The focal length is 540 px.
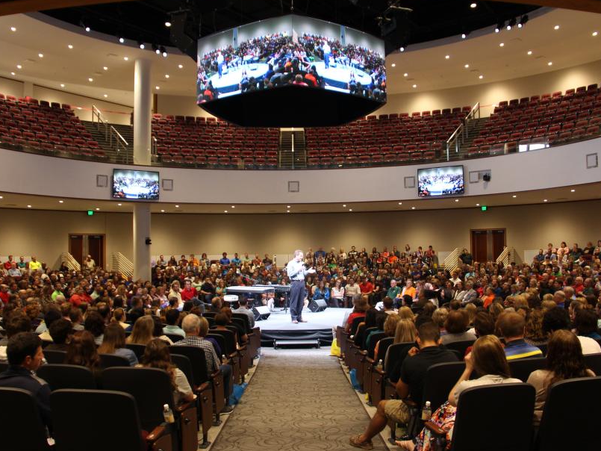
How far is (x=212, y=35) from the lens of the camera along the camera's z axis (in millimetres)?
13389

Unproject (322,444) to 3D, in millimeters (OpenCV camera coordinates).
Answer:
(196, 1919, 4704)

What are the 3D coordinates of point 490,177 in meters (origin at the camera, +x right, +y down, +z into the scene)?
(6.26, -1.59, 17.91)

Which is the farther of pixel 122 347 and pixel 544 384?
pixel 122 347

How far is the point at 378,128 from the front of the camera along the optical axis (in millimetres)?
23142

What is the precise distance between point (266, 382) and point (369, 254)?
16.2m

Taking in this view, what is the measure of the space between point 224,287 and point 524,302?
1018 cm

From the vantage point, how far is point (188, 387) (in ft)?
13.4

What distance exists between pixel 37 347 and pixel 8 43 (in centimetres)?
1802

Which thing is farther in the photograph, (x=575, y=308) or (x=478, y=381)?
(x=575, y=308)

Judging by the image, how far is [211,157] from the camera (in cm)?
2012

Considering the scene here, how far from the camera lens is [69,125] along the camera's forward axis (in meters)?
20.2

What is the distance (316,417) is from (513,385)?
10.5 feet

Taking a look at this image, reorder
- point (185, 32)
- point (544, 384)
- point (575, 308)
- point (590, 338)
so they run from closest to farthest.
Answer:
point (544, 384)
point (590, 338)
point (575, 308)
point (185, 32)

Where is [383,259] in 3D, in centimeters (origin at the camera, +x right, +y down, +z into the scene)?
(314, 129, 2044)

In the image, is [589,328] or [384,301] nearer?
[589,328]

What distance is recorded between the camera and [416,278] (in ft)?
54.4

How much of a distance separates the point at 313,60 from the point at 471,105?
14.0 m

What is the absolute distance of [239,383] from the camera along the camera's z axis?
23.1 feet

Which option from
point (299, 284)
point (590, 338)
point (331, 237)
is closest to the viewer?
point (590, 338)

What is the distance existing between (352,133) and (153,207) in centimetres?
896

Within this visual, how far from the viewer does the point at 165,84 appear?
23.0m

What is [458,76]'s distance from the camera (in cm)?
2269
